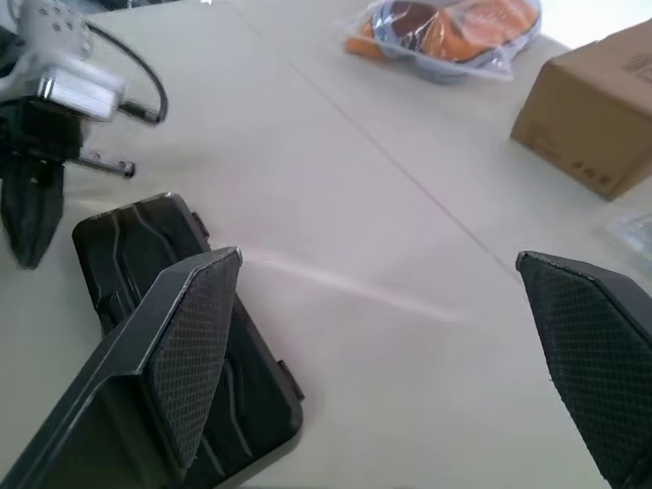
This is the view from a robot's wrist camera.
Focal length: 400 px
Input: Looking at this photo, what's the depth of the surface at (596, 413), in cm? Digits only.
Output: 7.0
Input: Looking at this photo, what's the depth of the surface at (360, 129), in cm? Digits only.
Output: 43.2
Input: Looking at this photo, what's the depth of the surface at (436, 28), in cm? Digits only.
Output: 47.7
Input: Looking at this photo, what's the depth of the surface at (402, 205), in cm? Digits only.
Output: 35.8
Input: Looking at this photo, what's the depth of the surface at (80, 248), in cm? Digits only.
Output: 27.5
